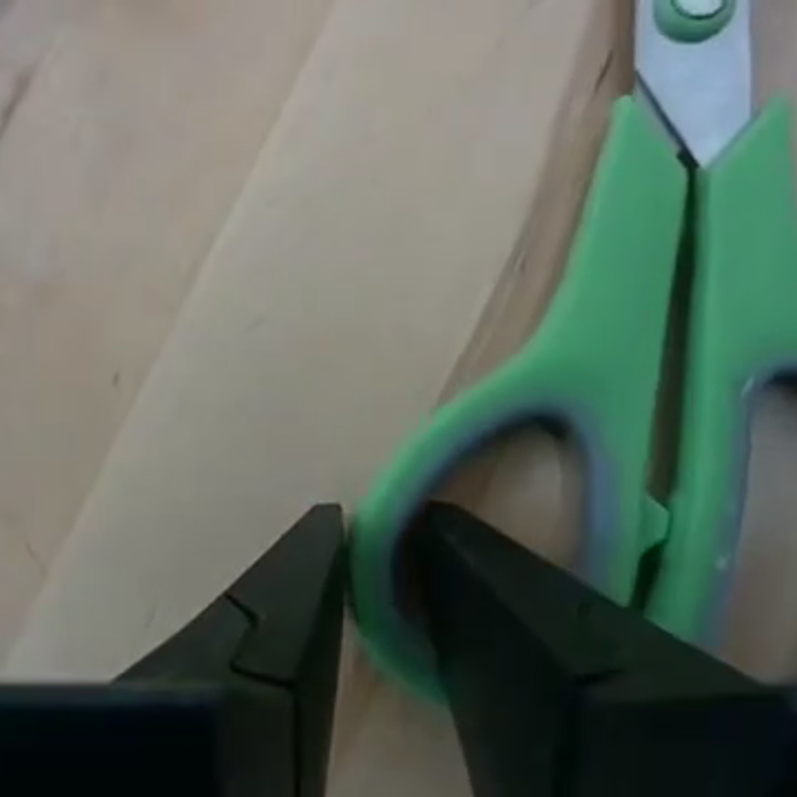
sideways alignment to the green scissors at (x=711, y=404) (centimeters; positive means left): -3.8
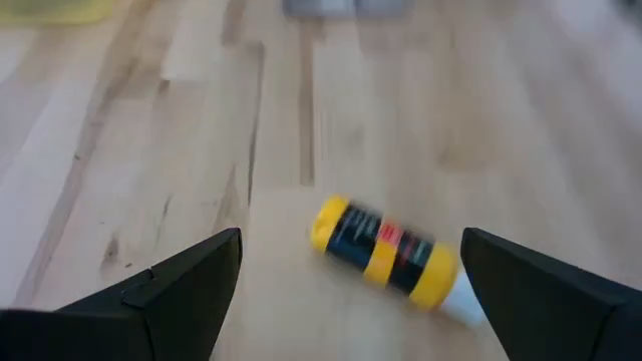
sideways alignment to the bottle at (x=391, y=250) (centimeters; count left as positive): -2.6
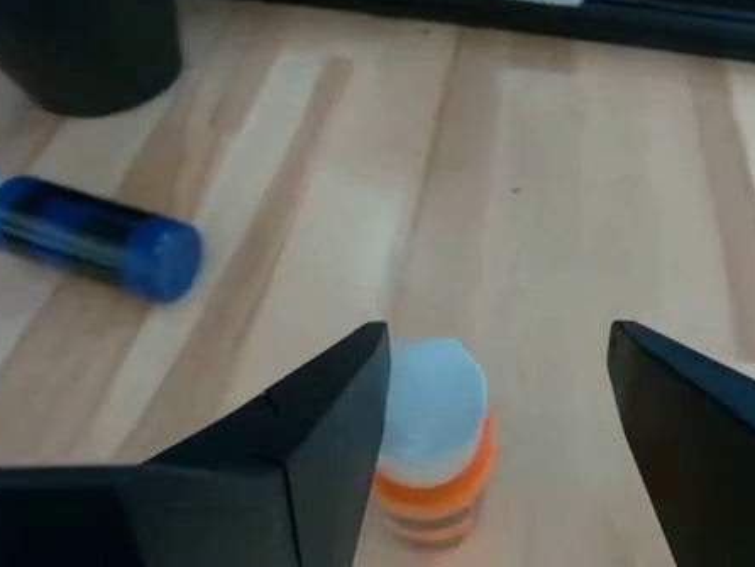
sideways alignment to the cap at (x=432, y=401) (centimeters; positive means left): 1.6
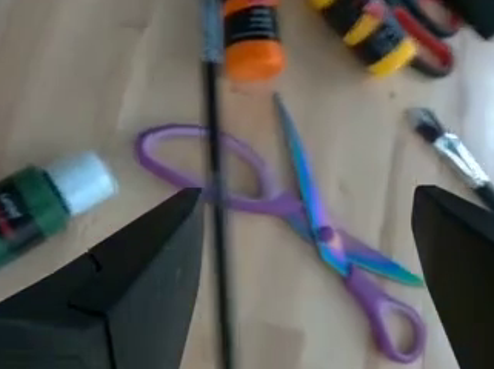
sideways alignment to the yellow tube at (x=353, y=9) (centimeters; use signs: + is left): -3.8
